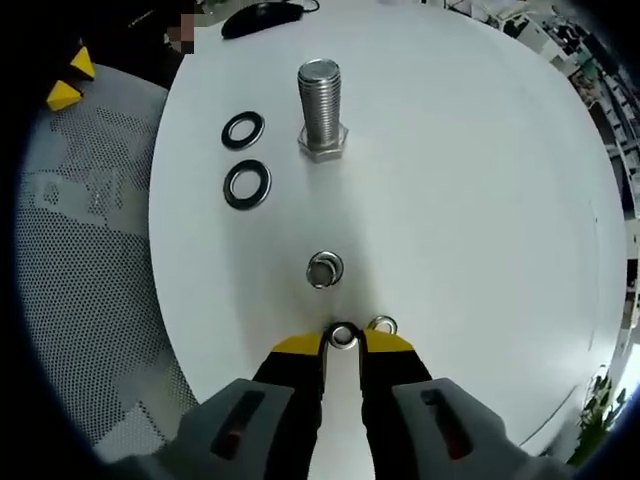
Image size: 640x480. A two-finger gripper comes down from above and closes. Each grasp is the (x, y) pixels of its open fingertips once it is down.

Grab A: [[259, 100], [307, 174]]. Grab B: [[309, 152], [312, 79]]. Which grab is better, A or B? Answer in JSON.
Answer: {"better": "B", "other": "slips"}

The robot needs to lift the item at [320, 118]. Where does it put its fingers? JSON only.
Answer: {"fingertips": [[268, 108], [377, 119]]}

